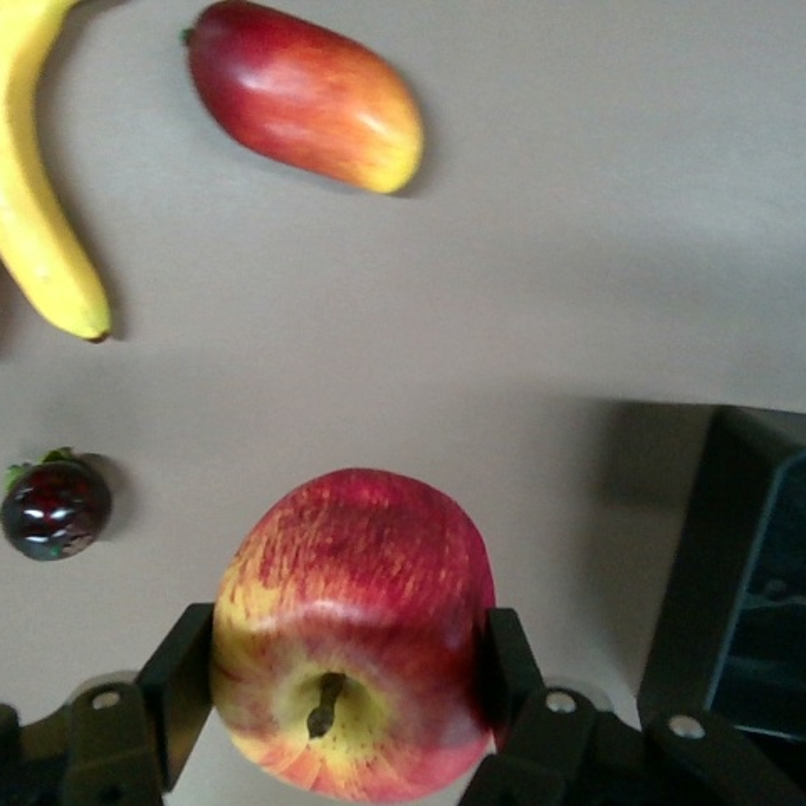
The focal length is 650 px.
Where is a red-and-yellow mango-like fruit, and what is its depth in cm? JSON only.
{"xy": [291, 88], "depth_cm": 29.1}
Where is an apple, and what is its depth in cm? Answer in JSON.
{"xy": [355, 600], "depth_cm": 13.0}
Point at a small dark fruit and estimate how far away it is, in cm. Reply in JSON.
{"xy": [56, 507], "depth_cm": 37.4}
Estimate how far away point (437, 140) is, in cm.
34.5
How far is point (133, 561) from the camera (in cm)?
43.3
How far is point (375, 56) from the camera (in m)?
0.304
